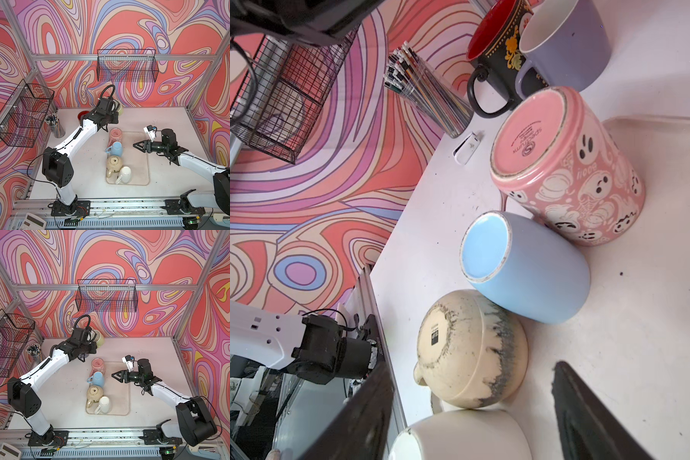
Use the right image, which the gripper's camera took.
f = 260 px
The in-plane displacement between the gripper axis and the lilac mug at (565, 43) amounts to 11.7 cm right and 13.3 cm up.
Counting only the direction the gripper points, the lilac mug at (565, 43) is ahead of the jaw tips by 29.0 cm.
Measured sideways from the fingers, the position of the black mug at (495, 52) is 4.6 cm right.
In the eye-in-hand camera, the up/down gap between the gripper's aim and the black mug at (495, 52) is 13.3 cm up.
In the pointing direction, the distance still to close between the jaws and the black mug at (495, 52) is 36.3 cm.
